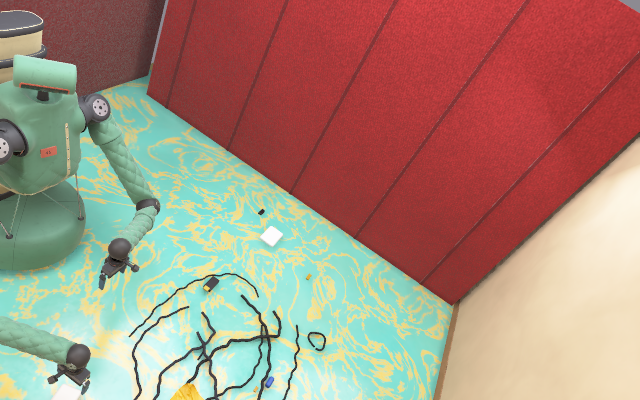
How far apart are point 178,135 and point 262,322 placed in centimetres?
163.6

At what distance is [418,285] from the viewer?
335.1 cm

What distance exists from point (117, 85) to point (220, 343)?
2.266m

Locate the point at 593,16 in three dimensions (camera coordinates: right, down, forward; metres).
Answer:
(1.355, -0.909, 2.225)

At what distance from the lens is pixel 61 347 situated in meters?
1.596

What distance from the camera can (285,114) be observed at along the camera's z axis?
3.157 meters

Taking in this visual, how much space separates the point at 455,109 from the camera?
105.85 inches

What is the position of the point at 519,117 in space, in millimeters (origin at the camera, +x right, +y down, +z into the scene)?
(1142, -472, 2570)

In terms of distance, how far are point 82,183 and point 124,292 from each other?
0.798m

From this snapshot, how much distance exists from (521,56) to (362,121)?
1.001 meters

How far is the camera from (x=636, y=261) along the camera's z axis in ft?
5.777

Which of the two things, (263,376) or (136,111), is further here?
(136,111)

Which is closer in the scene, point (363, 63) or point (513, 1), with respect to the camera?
point (513, 1)

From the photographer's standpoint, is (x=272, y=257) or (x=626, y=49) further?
(x=272, y=257)

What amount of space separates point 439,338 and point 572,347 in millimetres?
1325

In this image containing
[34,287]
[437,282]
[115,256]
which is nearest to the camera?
[115,256]

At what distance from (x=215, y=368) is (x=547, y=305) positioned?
5.393 ft

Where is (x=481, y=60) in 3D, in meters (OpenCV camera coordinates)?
(0.903, -0.780, 2.512)

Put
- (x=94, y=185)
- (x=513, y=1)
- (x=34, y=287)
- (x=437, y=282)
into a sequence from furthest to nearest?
(x=437, y=282) → (x=94, y=185) → (x=513, y=1) → (x=34, y=287)

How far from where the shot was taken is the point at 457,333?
2.971 meters

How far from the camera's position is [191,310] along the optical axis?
2.387m

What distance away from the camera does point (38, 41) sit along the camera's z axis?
1.772 m

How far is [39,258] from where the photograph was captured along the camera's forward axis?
2123mm
